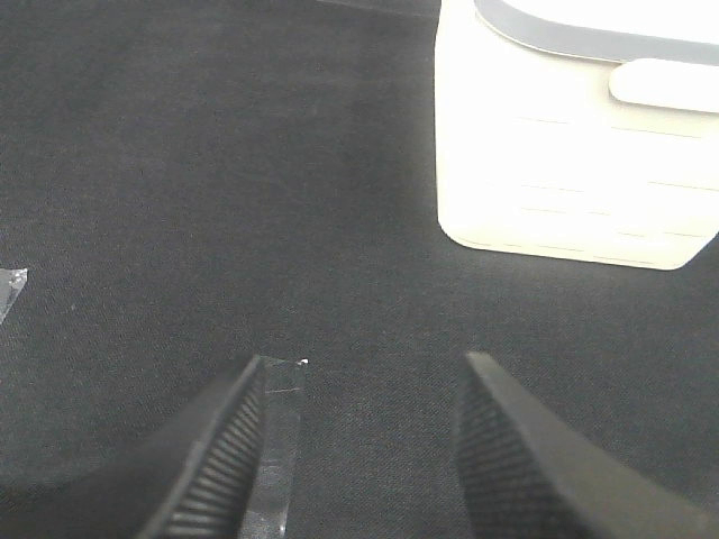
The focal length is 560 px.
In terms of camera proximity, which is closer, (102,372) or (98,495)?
(98,495)

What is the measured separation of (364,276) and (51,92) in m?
0.349

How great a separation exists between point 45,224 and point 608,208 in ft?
1.378

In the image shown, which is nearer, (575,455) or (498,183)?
(575,455)

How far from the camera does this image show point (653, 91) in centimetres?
31.5

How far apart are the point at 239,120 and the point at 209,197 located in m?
0.101

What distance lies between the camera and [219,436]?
8.8 cm

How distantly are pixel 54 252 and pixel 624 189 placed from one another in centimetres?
41.0

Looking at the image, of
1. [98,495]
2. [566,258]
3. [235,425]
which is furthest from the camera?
[566,258]

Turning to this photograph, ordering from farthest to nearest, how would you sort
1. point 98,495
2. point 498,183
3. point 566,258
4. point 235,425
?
point 566,258 > point 498,183 > point 235,425 > point 98,495

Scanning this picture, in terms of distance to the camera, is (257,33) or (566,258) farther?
(257,33)

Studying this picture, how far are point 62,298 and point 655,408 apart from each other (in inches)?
16.37

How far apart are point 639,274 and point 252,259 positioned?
1.021 feet

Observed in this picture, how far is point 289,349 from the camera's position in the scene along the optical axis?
388 millimetres

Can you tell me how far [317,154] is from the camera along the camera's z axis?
0.512 m

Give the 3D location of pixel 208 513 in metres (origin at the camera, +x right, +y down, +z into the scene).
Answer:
(-0.022, 0.037, 0.081)

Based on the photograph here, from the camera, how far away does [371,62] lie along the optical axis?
2.002 ft

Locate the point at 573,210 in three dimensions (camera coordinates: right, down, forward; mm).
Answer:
(156, -29, 411)

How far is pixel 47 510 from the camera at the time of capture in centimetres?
6.6

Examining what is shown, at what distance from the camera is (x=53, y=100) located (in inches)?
20.57

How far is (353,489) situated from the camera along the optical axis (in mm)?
336

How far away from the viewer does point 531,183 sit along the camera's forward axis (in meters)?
0.393

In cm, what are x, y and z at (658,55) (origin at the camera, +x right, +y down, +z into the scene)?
(16.1, -10.4, 30.5)
